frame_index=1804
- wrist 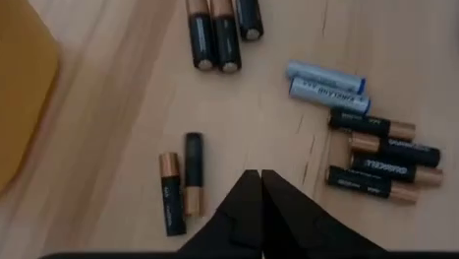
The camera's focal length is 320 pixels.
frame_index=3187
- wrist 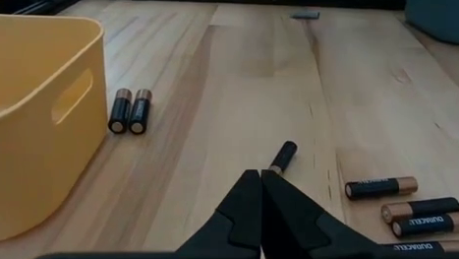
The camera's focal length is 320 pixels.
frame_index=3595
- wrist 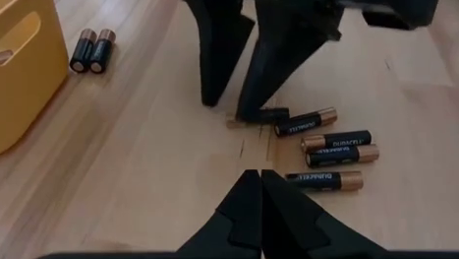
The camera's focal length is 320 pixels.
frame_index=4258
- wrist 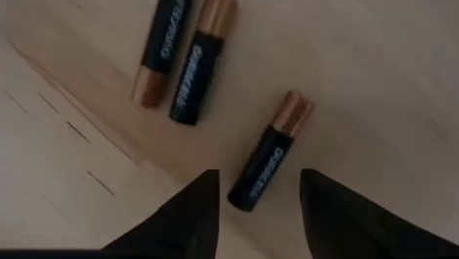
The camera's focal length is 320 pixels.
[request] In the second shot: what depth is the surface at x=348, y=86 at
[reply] around 30.8 centimeters
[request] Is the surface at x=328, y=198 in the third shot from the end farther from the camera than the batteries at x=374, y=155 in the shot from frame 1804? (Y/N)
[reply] Y
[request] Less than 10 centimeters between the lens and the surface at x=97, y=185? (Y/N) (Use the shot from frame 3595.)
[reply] N
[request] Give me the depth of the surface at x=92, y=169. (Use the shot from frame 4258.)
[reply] around 12.0 centimeters
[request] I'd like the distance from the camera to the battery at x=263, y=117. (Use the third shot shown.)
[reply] around 21.5 centimeters
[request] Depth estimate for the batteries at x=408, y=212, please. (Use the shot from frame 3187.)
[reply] around 17.6 centimeters
